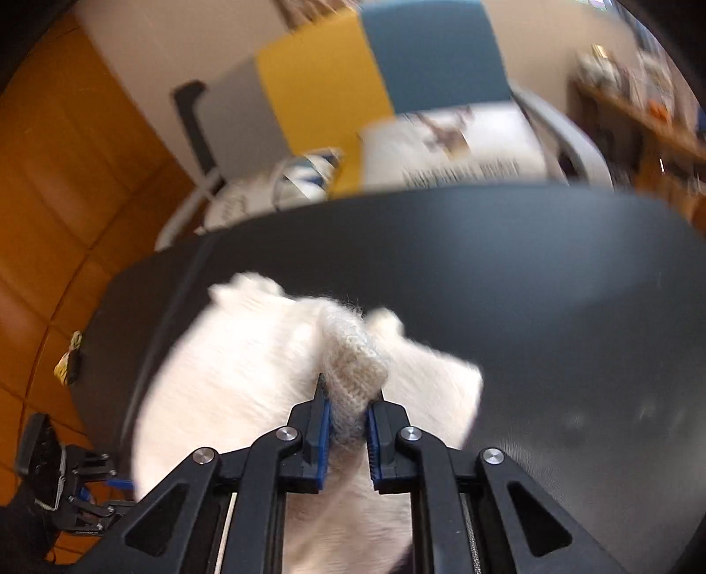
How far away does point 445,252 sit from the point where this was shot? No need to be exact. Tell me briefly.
Somewhere near 29 cm.
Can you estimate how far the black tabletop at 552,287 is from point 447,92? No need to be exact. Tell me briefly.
About 73 cm apart.
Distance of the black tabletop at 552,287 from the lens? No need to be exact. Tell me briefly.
The camera is 22 cm from the black tabletop at 552,287.
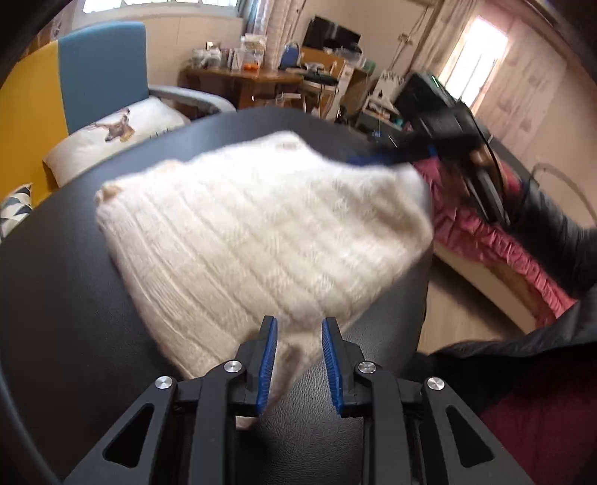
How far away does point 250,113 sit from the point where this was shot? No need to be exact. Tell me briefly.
Somewhere near 51 cm.
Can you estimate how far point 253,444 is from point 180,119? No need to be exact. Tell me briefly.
About 89 cm apart.
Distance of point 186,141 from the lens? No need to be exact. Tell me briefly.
The camera is 36 cm from point 186,141.
